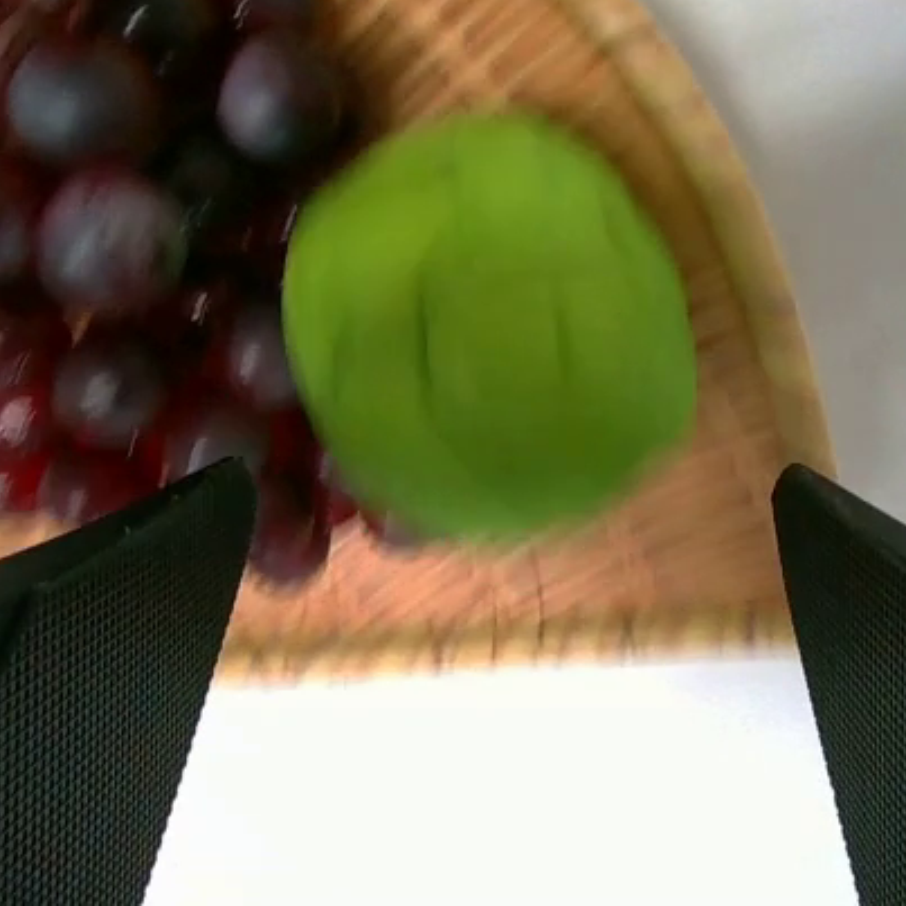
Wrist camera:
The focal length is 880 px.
How close are the fingertips to the tan woven fruit bowl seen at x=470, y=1, distance-wise? [mm]
=> Approx. 89 mm
